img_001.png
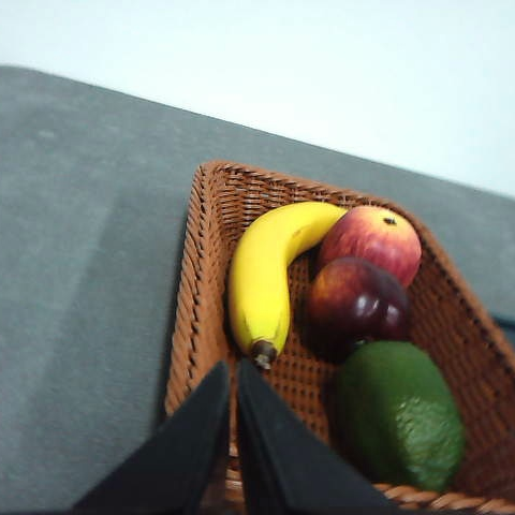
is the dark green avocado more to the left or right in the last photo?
Right
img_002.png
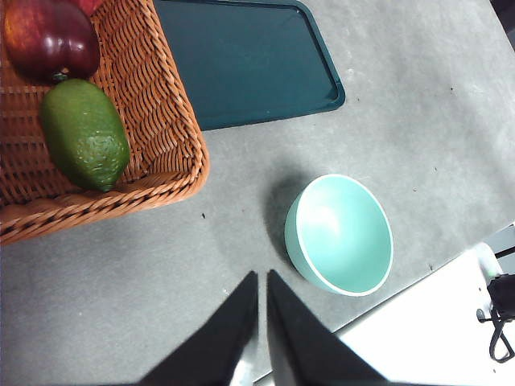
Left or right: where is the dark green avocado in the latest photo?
Left
